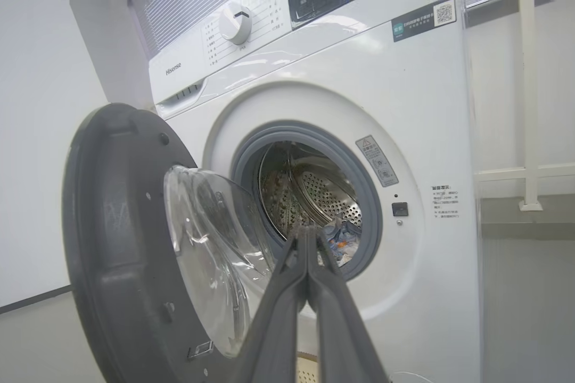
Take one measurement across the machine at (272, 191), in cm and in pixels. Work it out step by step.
Actual size ≈ 39.6 cm
Opposite edges: (64, 191), (473, 191)
Size in pixels = 473 - 64 = 409 px
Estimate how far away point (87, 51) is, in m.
1.38
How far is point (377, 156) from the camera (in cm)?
36.7
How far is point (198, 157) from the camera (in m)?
0.54
